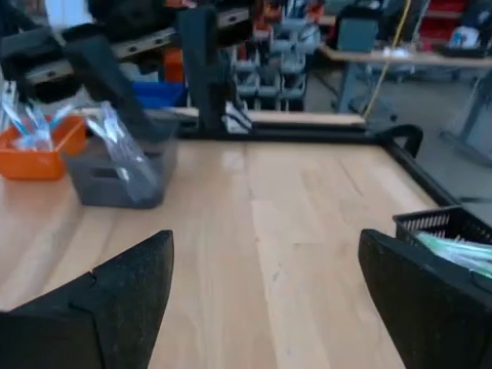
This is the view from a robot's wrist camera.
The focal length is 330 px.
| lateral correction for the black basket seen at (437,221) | right |
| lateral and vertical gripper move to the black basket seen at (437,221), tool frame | right: 25 centimeters / down: 13 centimeters |
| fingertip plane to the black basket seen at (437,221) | 28 centimeters |
